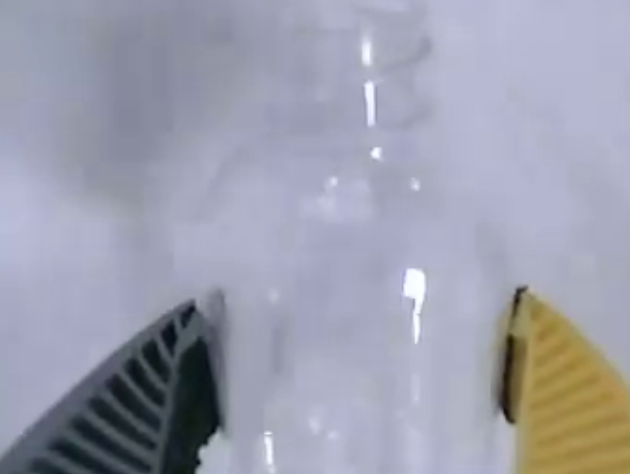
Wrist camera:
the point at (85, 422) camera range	102 mm
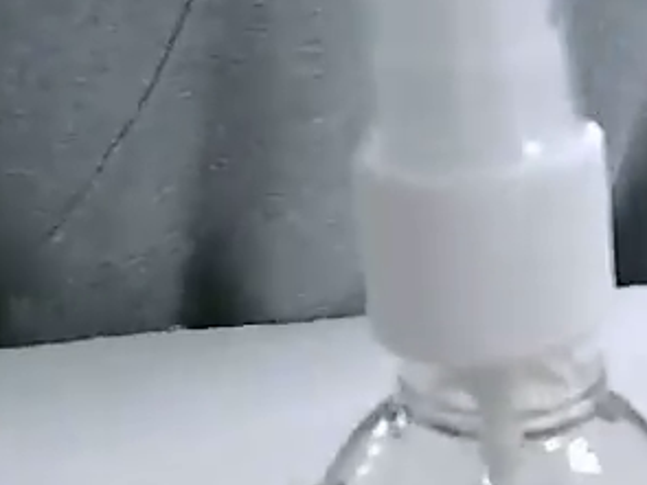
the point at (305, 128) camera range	434 mm
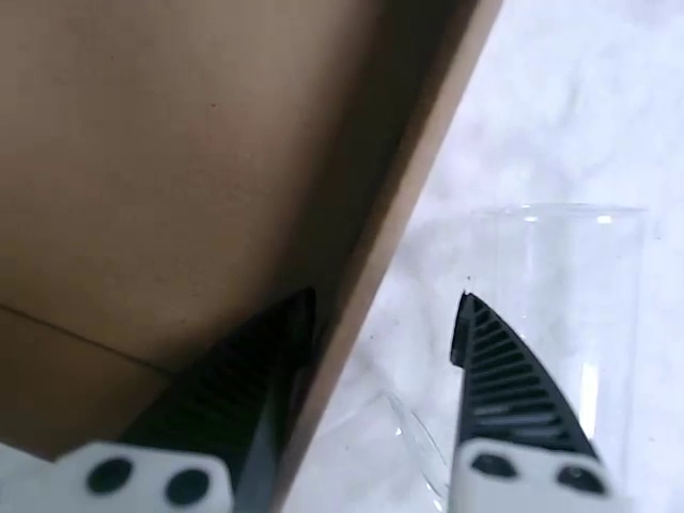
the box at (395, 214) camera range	103 mm
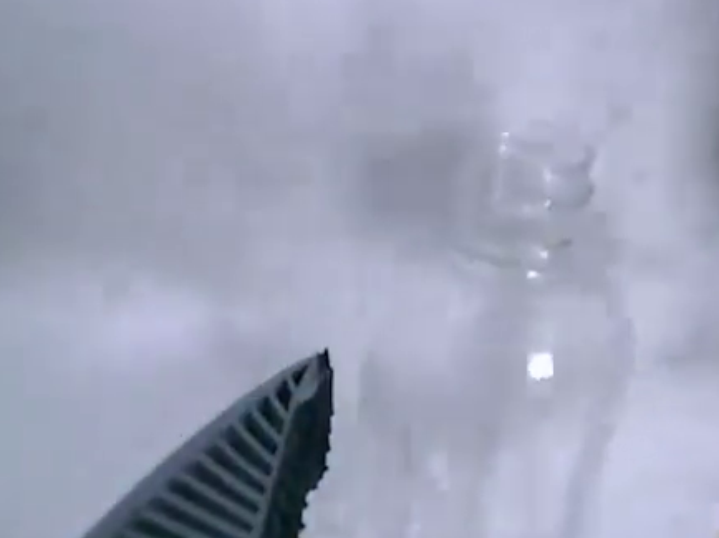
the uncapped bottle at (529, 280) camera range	129 mm
